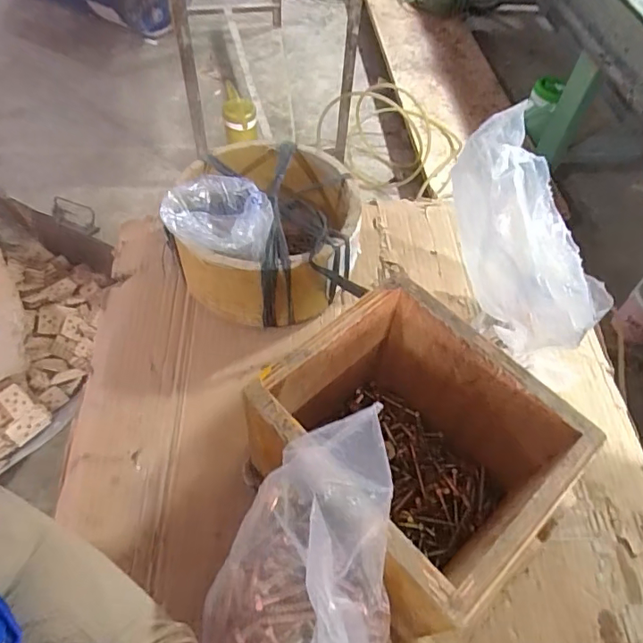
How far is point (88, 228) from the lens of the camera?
1.524m

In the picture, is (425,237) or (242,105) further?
(242,105)

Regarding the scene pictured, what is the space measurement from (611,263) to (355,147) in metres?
1.198

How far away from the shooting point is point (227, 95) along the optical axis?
2057 millimetres

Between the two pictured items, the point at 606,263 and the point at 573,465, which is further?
the point at 606,263

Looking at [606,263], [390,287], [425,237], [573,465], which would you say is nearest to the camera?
[573,465]

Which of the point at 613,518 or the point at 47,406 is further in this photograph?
the point at 47,406

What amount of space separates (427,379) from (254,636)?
26.8cm

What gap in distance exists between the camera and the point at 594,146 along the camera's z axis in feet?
7.714

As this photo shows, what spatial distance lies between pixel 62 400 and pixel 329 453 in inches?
47.78

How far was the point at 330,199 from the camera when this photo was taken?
66.0 centimetres

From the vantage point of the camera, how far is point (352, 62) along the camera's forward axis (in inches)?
71.17

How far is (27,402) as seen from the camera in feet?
4.251

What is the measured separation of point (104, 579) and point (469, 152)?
47.1cm

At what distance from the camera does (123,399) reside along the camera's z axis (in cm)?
55.3

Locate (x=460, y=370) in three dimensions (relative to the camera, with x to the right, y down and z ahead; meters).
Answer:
(0.122, 0.043, 0.441)

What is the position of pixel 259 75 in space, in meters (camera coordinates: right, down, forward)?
(-0.322, -1.278, 2.615)

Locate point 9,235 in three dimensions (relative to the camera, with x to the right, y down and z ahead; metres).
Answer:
(-1.035, -0.286, 1.670)

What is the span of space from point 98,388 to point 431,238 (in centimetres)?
48.0

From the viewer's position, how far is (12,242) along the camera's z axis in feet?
5.493

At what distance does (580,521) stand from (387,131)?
224.0cm

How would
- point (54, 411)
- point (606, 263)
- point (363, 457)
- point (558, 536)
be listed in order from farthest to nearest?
point (606, 263)
point (54, 411)
point (558, 536)
point (363, 457)

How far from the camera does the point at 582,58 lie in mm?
1994
